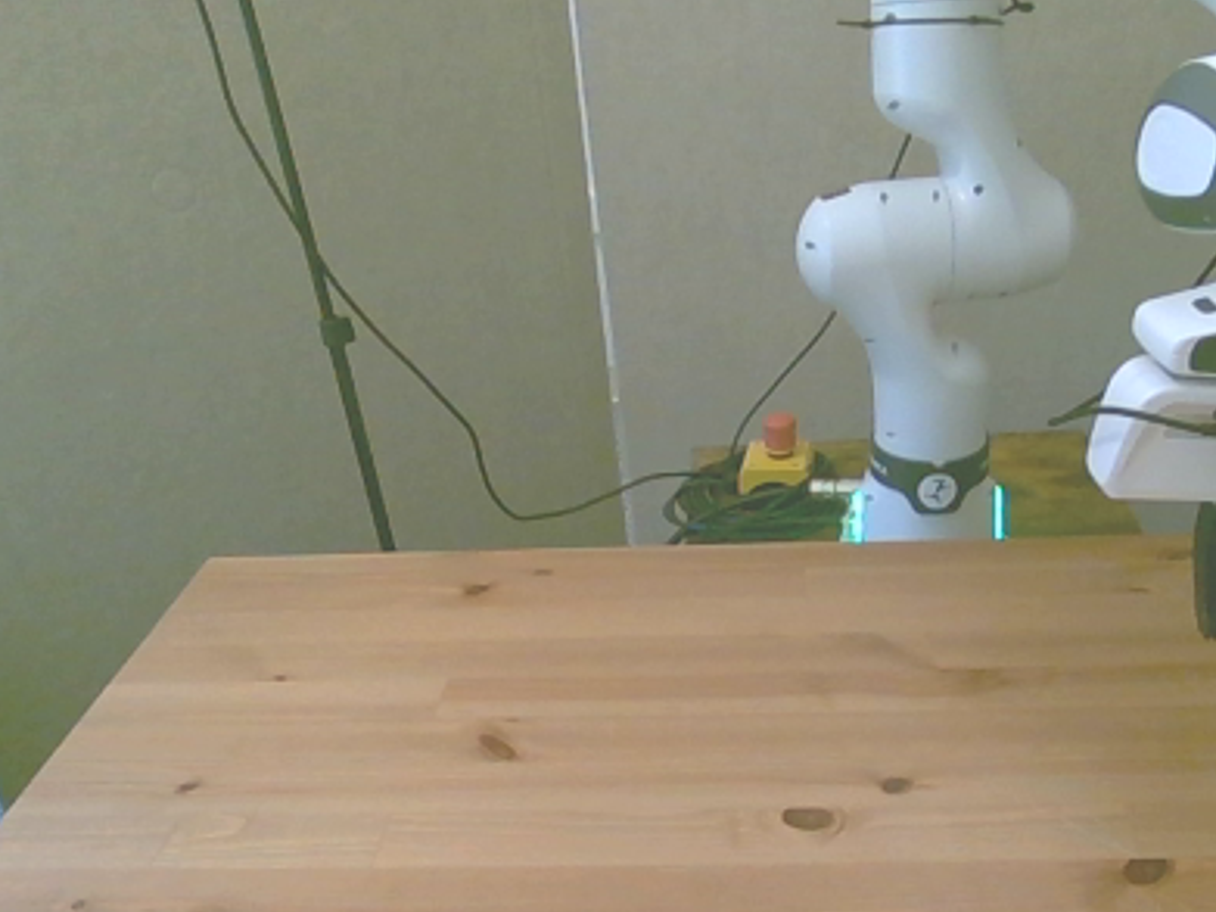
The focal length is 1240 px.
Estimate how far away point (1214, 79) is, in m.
0.655
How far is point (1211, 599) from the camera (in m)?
0.751
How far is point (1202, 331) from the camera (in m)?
0.646
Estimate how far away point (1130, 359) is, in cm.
69.1
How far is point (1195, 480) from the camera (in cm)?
70.1
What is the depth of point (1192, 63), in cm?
67.4
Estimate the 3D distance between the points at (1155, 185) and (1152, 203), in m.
0.012
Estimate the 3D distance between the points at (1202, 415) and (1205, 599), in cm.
12.7
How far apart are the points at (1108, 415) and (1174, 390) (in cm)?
4.1
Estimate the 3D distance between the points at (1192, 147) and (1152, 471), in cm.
17.2
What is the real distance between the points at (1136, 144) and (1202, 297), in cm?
10.2
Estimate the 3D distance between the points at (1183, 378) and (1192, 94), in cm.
15.0
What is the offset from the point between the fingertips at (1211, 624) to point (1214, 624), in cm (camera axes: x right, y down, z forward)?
-0.3, 0.0, -1.3
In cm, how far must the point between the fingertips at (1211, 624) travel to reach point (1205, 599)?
2.6
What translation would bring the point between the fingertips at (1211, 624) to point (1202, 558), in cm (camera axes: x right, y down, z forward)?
-1.3, -4.0, -2.1
